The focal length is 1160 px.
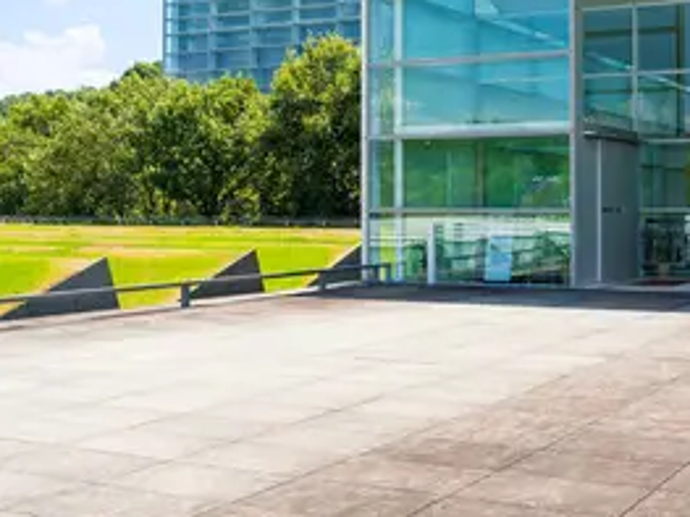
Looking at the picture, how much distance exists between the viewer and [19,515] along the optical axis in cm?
760

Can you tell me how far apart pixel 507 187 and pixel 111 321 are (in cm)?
1032

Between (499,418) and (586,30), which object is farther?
(586,30)

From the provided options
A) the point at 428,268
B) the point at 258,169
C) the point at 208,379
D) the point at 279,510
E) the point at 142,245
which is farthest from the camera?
the point at 258,169

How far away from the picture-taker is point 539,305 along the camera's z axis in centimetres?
2148

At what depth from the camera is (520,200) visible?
25597 millimetres

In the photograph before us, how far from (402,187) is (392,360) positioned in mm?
13031

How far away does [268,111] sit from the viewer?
7930 centimetres

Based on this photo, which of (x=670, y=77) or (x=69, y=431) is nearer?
(x=69, y=431)

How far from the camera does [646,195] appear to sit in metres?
28.5

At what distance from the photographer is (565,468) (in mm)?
8455

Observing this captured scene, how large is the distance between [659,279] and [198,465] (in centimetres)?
2119

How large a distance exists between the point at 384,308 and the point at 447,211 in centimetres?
597

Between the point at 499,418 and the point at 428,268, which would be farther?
the point at 428,268

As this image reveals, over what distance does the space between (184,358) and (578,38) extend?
45.3 ft

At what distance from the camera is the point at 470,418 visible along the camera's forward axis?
10.5 m

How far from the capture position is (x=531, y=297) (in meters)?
23.2

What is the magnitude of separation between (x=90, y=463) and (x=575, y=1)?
61.3ft

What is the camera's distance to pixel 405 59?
87.7ft

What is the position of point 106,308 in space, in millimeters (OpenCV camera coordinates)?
(-4481, 918, 22546)

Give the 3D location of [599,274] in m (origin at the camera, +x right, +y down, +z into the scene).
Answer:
(5.87, 0.37, 26.30)

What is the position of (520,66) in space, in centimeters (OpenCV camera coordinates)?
(394, -430, 2552)

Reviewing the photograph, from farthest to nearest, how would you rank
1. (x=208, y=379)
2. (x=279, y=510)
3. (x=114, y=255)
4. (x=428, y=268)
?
(x=114, y=255)
(x=428, y=268)
(x=208, y=379)
(x=279, y=510)
